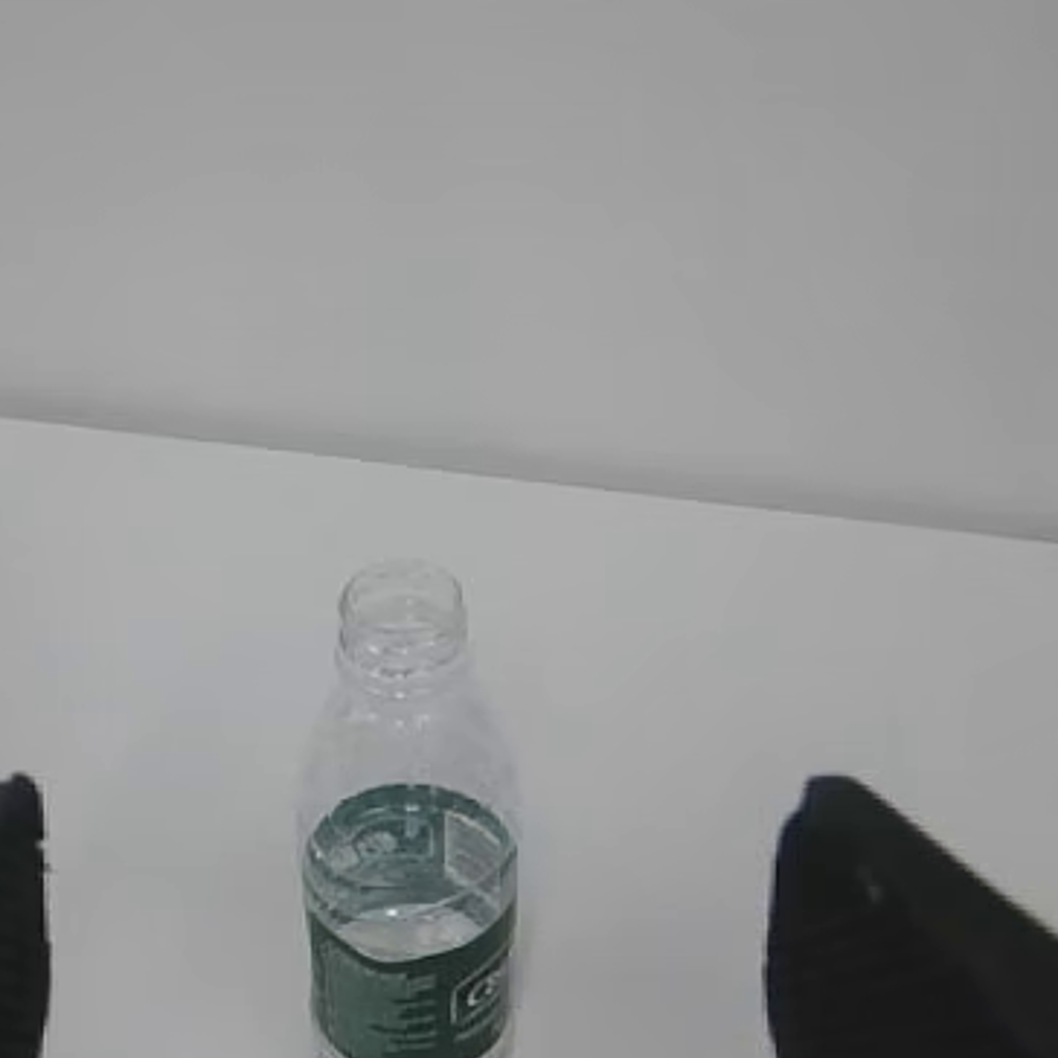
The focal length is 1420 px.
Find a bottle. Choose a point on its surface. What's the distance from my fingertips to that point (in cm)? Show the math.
Where the fingertips would meet: at (399, 830), depth ~ 12.1 cm
Bottle: at (411, 786), depth ~ 34.7 cm
Forward = object depth - fingertip depth = 34.7 - 12.1 = 22.6 cm
Right of the fingertips ~ 0.1 cm
Down from the fingertips ~ 3.7 cm
Total distance = sqrt(forward**2 + right**2 + down**2) = sqrt(22.6**2 + 0.1**2 + 3.7**2) = 22.9 cm
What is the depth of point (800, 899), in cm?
10.8
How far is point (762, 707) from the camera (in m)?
0.538
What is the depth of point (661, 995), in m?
0.442
